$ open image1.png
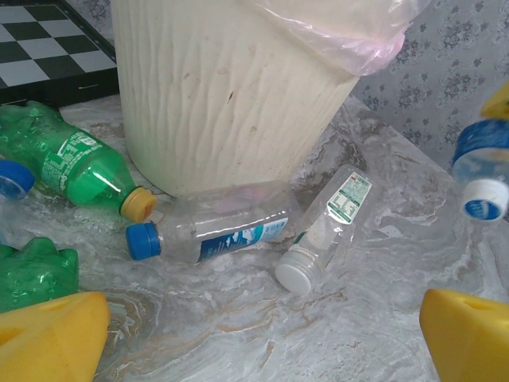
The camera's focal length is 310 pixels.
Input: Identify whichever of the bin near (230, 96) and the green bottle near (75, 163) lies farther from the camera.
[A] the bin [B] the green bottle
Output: [B] the green bottle
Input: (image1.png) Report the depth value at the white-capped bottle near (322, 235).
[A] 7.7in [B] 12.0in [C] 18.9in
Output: [B] 12.0in
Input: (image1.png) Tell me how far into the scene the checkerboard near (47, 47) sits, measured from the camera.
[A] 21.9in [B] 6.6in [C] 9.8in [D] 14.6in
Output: [D] 14.6in
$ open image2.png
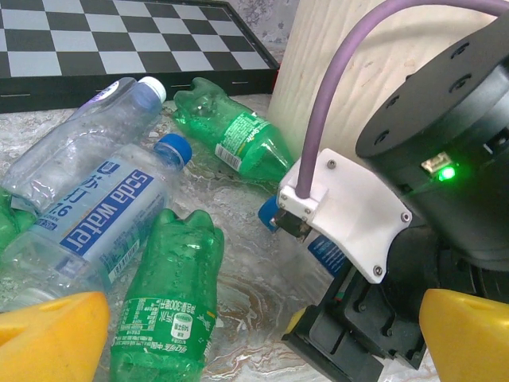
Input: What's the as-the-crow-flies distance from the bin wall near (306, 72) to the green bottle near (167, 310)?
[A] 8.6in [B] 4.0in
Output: [A] 8.6in
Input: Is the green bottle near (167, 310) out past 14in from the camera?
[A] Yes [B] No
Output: [B] No
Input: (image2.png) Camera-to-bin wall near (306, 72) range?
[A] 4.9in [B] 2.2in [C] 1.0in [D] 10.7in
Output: [D] 10.7in
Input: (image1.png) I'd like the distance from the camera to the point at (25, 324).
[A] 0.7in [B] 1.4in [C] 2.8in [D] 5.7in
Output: [C] 2.8in
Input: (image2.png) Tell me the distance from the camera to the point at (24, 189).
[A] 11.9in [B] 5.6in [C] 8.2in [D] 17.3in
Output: [C] 8.2in
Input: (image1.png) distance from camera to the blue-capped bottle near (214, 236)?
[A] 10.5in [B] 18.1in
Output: [A] 10.5in
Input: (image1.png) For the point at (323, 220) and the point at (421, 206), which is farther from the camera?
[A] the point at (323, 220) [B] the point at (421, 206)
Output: [B] the point at (421, 206)
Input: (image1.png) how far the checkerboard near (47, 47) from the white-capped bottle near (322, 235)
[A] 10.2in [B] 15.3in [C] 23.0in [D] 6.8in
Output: [B] 15.3in
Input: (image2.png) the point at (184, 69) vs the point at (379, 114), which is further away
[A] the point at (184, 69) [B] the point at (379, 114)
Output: [A] the point at (184, 69)
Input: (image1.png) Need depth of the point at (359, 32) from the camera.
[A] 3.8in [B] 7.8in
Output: [B] 7.8in
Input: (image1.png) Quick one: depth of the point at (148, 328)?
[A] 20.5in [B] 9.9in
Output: [B] 9.9in
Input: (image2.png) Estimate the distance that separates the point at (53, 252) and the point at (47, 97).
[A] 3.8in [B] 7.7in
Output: [B] 7.7in
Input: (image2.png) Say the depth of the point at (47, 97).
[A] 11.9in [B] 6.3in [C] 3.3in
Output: [A] 11.9in
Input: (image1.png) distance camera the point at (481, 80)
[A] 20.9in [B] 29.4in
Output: [A] 20.9in
